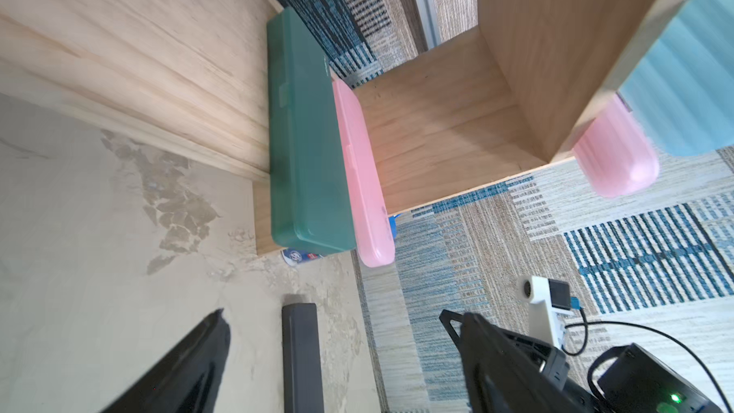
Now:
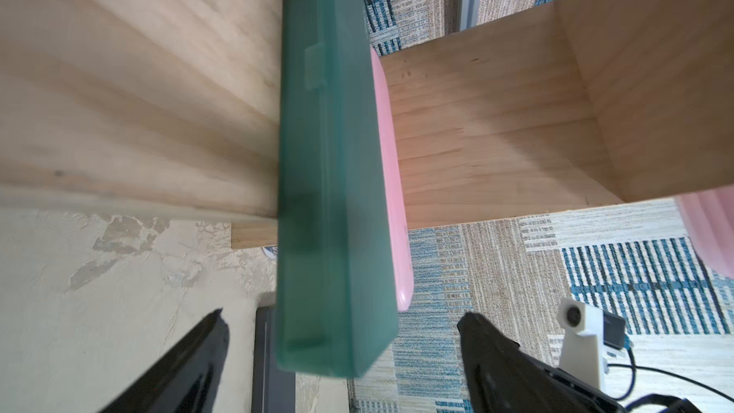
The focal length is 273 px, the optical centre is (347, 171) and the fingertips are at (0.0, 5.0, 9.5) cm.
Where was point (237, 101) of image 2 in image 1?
[246, 117]
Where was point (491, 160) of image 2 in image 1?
[446, 149]
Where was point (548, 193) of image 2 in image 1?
[491, 166]
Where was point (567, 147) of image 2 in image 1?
[500, 129]
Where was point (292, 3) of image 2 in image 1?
[272, 64]
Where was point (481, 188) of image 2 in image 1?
[441, 172]
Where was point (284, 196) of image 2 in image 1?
[272, 162]
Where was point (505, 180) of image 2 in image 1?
[458, 163]
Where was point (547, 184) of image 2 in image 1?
[489, 160]
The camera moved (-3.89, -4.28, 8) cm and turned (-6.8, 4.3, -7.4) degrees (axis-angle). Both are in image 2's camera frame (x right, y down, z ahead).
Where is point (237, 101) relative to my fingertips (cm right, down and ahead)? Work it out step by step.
In image 1: (246, 117)
Lens distortion: small, but non-square pixels can throw off triangulation
Depth by eye ≈ 8.0 cm
Right of the camera ≈ -3.2 cm
Down from the camera ≈ -1.9 cm
From the fingertips = (right, down, depth) - fingertips = (-3.2, -1.9, 8.0) - (0.0, 5.0, 9.5) = (-3.2, -6.9, -1.5) cm
Would closing now pinch that exact spot? no
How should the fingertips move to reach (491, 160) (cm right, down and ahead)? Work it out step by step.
In image 1: (446, 149)
Lens distortion: small
Corrected for the turn = (446, 149) rotated by (6.8, -4.3, 7.4) degrees = (429, 129)
Disparity in x = 429 - 491 = -62 px
Pixels from centre = 429 - 347 = 82 px
Depth = (focal length × move right - pixels from centre × move ahead) / disparity = (273 × (-3.89) - 82 × 8) / (-62) = (-1061.97 - 656) / (-62) = -1717.97 / (-62) = 27.7 cm
Right of the camera = (x - centre x) × depth / focal length = (491 - 347) × 27.7 / 273 = 14.6 cm
Down from the camera = (y - centre y) × depth / focal length = (160 - 171) × 27.7 / 273 = -1.1 cm
From the fingertips = (right, down, depth) - fingertips = (14.6, -1.1, 27.7) - (0.0, 5.0, 9.5) = (14.6, -6.1, 18.2) cm
Would closing now pinch that exact spot? no
